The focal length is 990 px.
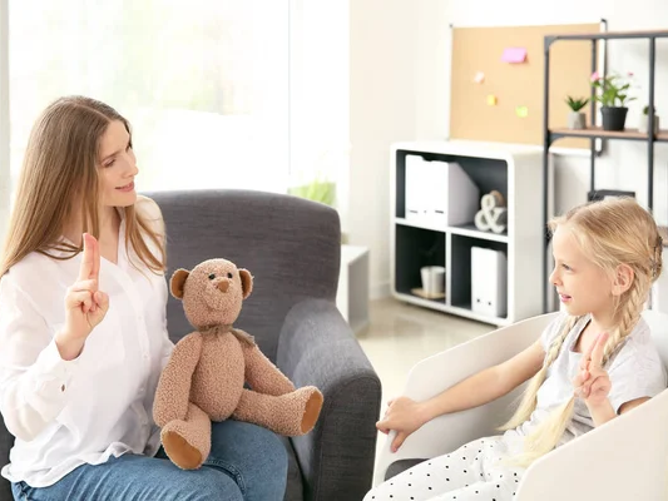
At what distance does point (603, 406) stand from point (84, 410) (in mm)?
877

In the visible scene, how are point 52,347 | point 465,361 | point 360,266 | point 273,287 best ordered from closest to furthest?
point 52,347, point 465,361, point 273,287, point 360,266

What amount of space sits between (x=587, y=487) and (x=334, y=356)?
60 centimetres

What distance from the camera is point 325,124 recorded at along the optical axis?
15.8 feet

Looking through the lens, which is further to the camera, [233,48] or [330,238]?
[233,48]

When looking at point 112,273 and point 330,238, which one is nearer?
point 112,273

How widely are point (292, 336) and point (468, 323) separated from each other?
7.52 ft

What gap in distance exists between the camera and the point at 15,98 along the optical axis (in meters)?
3.71

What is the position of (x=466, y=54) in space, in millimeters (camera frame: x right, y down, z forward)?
(630, -930, 4707)

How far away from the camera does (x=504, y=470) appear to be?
68.7 inches

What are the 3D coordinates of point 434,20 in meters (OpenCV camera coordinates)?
(0.49, -1.12, 4.83)

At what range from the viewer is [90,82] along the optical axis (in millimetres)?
3909

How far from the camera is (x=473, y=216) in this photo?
463 cm

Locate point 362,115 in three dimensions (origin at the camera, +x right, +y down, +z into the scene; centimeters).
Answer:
(14, -65, 477)

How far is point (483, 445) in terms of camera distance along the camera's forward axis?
1.88m

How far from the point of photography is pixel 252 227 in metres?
2.41

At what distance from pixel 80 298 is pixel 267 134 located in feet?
10.7

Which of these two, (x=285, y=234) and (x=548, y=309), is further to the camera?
(x=548, y=309)

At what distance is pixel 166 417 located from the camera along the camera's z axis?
1.72m

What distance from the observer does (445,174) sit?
14.7 ft

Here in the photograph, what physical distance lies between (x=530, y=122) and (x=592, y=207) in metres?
2.70

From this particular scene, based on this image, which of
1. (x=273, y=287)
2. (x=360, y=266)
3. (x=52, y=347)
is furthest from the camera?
(x=360, y=266)

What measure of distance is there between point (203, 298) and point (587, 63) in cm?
282
